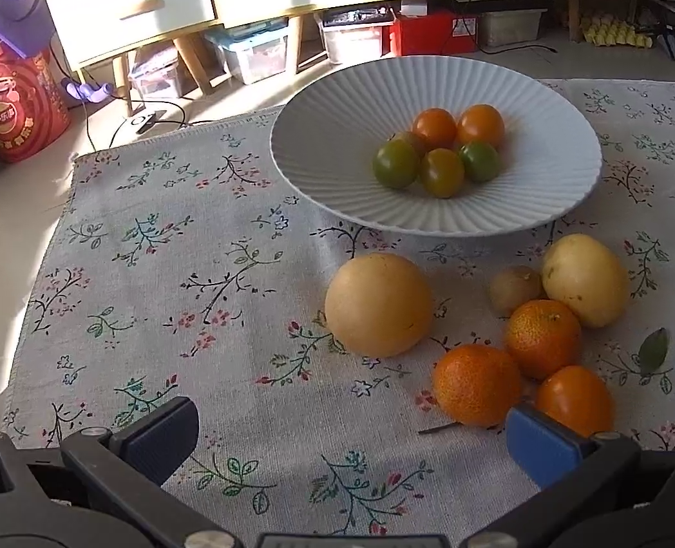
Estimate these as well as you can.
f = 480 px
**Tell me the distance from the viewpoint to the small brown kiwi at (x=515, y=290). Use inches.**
Approximately 8.7 inches.

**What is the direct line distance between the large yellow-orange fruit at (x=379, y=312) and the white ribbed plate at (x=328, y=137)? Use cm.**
Approximately 15.4 centimeters.

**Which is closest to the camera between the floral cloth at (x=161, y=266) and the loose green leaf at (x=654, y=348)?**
The loose green leaf.

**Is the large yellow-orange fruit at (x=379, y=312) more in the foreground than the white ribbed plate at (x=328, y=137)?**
Yep.

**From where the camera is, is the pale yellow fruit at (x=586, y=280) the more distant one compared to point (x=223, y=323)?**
Nope.

